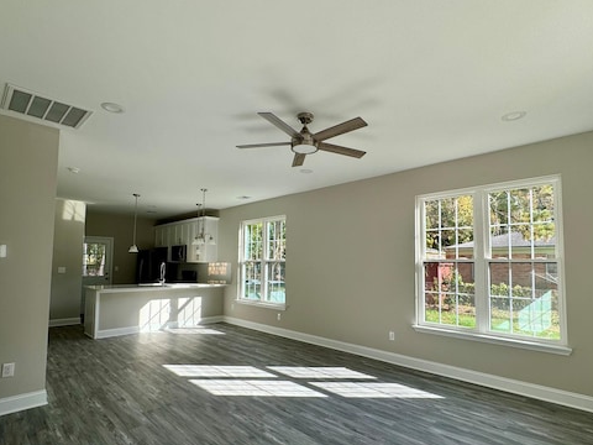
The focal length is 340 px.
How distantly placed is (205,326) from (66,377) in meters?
3.45

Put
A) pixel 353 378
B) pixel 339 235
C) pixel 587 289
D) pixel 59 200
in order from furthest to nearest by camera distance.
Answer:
pixel 59 200 > pixel 339 235 > pixel 353 378 > pixel 587 289

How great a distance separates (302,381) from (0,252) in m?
3.27

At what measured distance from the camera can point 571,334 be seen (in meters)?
3.26

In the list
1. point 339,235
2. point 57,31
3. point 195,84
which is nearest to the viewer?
point 57,31

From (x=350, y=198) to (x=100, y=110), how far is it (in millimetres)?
3628

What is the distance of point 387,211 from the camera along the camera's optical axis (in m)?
4.99

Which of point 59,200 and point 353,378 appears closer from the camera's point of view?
point 353,378

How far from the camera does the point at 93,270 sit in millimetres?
9160

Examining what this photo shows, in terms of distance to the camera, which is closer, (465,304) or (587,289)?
(587,289)

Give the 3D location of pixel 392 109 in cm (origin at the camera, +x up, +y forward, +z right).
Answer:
(97, 296, 83)

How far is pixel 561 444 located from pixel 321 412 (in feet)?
6.38

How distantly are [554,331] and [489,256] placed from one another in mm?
1005

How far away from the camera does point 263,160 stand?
14.5ft

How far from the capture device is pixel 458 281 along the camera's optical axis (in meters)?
4.21

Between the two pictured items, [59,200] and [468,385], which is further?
[59,200]

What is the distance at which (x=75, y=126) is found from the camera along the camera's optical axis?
11.3 ft

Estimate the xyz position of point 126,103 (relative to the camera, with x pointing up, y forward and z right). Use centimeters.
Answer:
(98, 293, -141)

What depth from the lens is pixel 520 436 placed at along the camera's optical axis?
260 centimetres

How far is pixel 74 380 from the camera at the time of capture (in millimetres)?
3883

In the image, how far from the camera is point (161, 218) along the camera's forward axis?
10118mm

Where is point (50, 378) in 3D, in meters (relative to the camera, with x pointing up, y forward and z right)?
(-1.84, 3.91, -2.88)

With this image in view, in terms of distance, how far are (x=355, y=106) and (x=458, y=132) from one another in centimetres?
126
